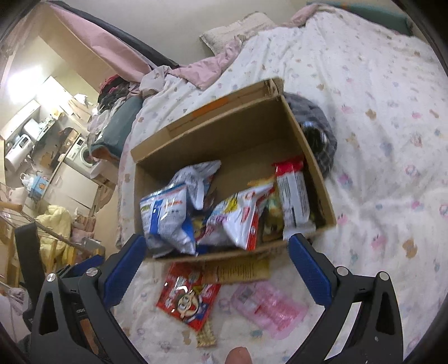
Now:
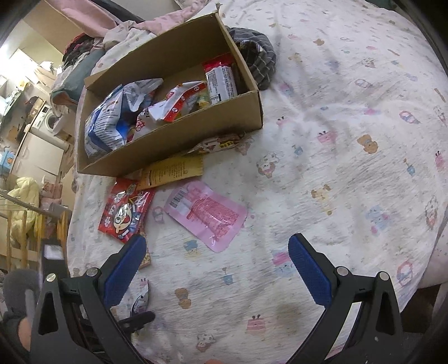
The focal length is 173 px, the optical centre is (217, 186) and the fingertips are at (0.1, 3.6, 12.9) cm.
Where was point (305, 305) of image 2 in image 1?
out of view
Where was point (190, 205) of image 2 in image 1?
[257, 303]
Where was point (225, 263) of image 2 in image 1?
[285, 348]
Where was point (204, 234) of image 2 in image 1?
[269, 326]
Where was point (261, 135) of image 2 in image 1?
[324, 238]
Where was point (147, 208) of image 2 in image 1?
[214, 299]
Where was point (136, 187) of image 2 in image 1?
[200, 277]
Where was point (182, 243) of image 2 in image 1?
[248, 331]
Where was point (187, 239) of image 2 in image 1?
[253, 329]
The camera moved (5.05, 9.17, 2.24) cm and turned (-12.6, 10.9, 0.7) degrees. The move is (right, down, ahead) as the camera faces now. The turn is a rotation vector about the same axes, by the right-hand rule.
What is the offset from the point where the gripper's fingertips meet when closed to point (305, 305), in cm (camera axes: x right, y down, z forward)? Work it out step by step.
In image 1: out of view, so can't triangulate
Estimated depth ≈ 11.2 cm
Right of the camera ≈ 7.9 cm
Down from the camera ≈ 10.6 cm
From the fingertips = (right, down, depth) - fingertips = (7.9, 10.6, 11.2) - (0.1, 3.6, 12.9) = (7.8, 7.0, -1.7) cm
Would closing now pinch that exact spot? no
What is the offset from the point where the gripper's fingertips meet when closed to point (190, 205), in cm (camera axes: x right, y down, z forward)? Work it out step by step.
In image 1: (257, 303)
Lens distortion: too large to triangulate
Estimated depth ≈ 21.6 cm
Right of the camera = (x - centre x) · depth / focal length = (190 - 217) · 21.6 / 173 = -3.4 cm
Down from the camera = (y - centre y) · depth / focal length = (205 - 186) · 21.6 / 173 = 2.4 cm
From the fingertips = (right, down, depth) - fingertips = (-3.4, 2.4, 21.6) - (0.1, 3.6, 12.9) = (-3.5, -1.2, 8.7) cm
Would closing now pinch that exact spot? no
